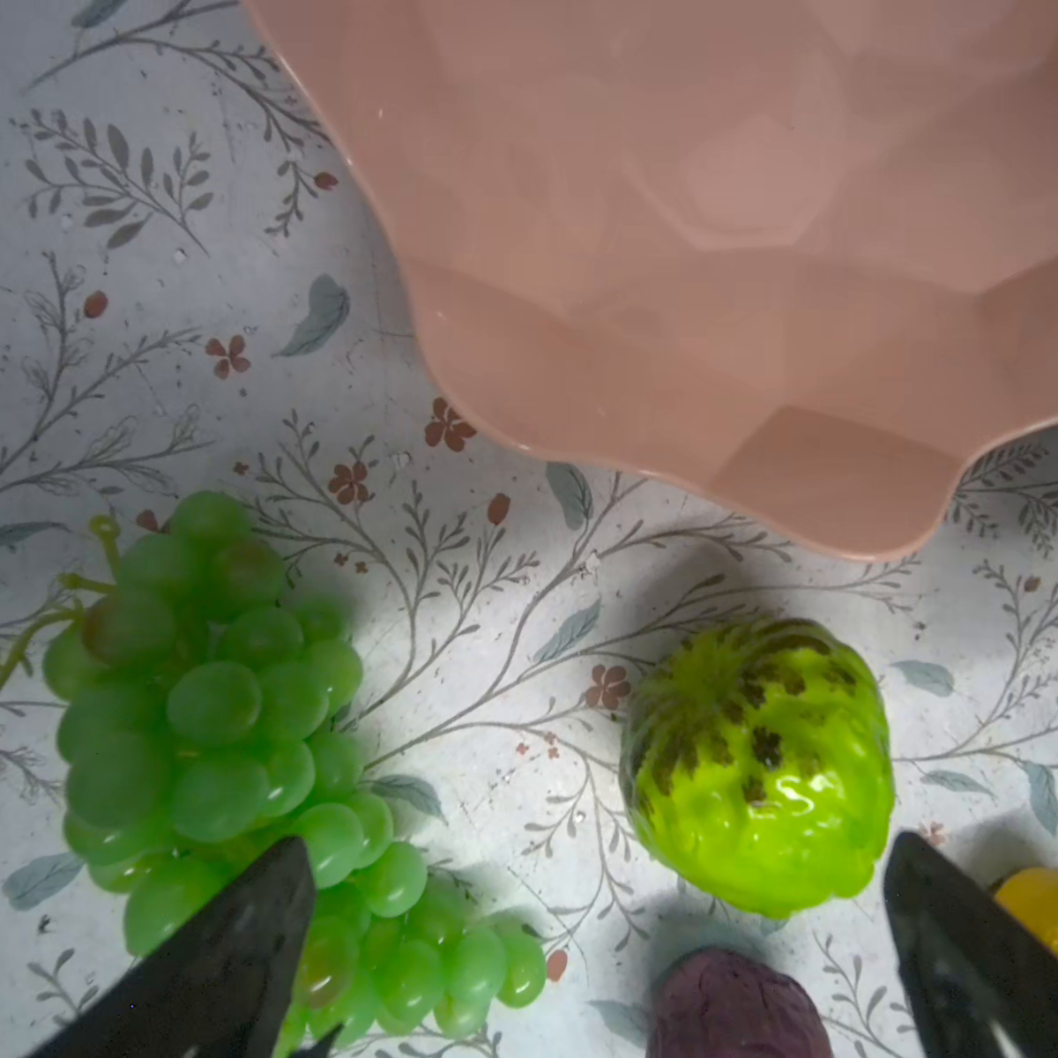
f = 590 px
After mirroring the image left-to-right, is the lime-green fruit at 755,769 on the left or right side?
left
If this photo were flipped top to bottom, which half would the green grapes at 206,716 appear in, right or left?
left
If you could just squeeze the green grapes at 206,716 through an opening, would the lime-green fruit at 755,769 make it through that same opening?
no
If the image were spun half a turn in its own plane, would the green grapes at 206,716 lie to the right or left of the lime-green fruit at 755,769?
right
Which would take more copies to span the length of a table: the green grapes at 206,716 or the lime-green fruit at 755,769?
the green grapes
